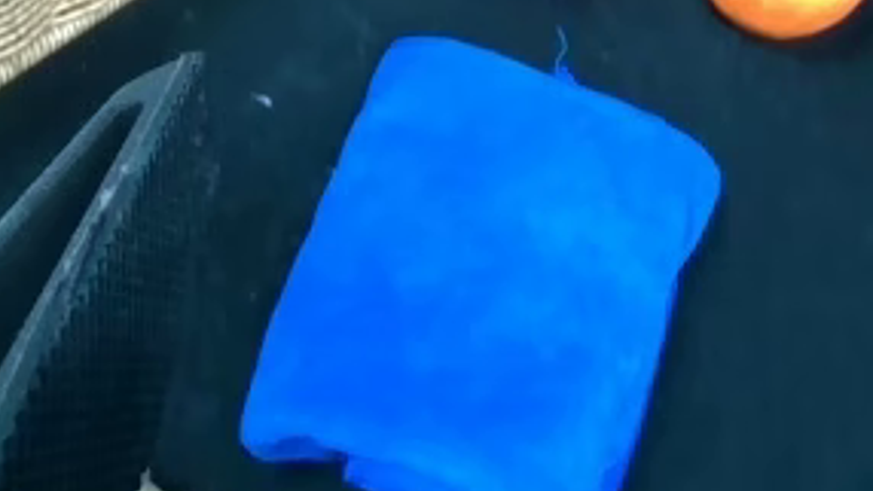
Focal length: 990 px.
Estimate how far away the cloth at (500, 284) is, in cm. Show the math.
Actual span ≈ 11.7 cm
Opposite edges: (312, 222), (665, 340)
Span in pixels = √((665 - 312)² + (340 - 222)²) = 372 px
Distance = focal length · actual span / span in pixels = 990 · 11.7 / 372 = 31.1 cm
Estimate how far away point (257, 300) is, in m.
0.315
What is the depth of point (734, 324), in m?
0.346
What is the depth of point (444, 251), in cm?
30.5
